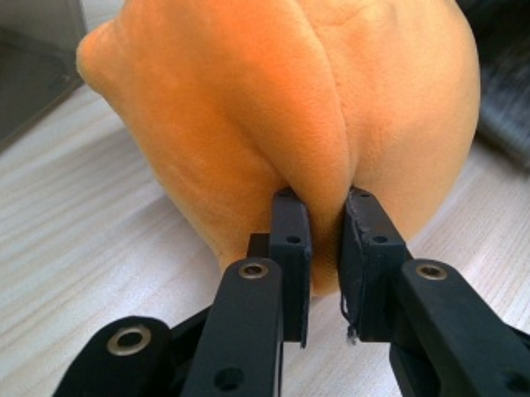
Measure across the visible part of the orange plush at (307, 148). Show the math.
True size ≈ 11.2 cm
Endpoints: (141, 148), (469, 148)
Size in pixels = 469 - 141 = 328 px
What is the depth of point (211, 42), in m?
0.084
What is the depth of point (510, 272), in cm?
16.8
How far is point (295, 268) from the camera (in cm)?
7.7
